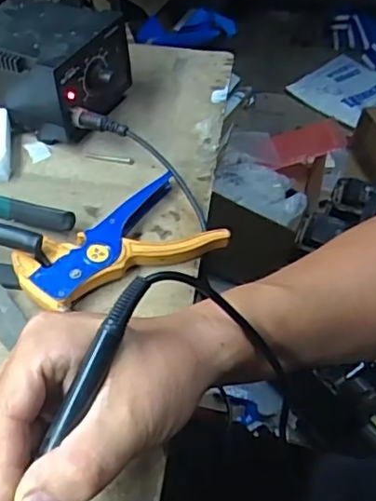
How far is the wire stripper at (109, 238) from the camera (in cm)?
46.5
